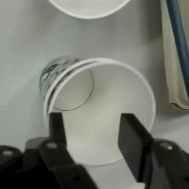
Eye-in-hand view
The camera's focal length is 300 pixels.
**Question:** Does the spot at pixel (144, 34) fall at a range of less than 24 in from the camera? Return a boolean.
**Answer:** True

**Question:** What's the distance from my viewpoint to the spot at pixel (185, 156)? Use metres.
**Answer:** 0.130 m

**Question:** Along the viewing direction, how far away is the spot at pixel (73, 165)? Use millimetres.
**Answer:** 106 mm

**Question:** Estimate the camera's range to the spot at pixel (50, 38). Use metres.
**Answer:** 0.333 m

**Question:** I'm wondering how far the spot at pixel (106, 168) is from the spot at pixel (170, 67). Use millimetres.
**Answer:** 168 mm

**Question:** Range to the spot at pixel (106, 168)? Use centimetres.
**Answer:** 42.3 cm

